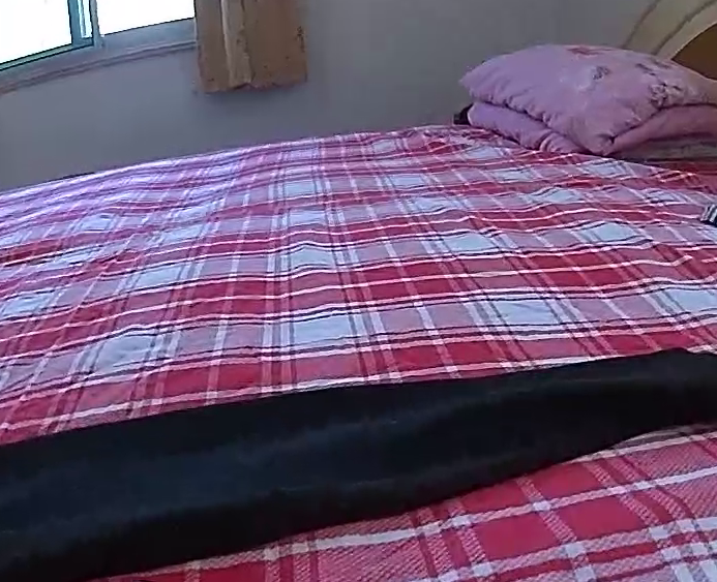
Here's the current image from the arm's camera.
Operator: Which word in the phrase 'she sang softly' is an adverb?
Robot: Softly
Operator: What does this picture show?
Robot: A bed with a plaid cover has a long piece of black fabric lying across it, with pink bedding stacked at the far right and a window behind.
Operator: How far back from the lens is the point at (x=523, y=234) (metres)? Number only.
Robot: 0.690
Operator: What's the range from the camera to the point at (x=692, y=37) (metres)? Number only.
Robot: 1.259
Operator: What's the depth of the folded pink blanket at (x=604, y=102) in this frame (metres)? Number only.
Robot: 1.036
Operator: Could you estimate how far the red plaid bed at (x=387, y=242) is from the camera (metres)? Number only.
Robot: 0.688
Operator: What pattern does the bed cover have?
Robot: It has a red, pink and white plaid pattern.
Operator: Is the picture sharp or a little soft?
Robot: A little soft
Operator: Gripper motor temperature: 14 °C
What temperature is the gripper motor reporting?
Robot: 14 °C
